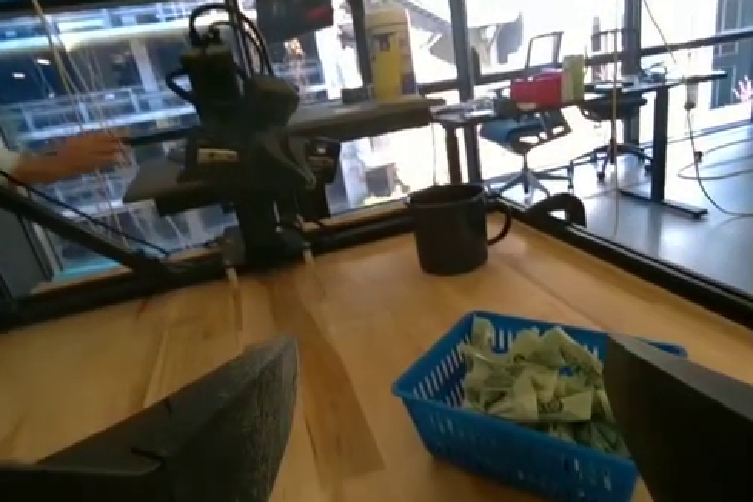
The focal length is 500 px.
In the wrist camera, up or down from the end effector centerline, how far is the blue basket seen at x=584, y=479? down: 14.1 centimetres
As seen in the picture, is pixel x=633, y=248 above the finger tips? yes
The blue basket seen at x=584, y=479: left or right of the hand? right
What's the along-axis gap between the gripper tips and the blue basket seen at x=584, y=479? 11.1 centimetres
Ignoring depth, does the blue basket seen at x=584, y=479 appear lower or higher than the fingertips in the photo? lower
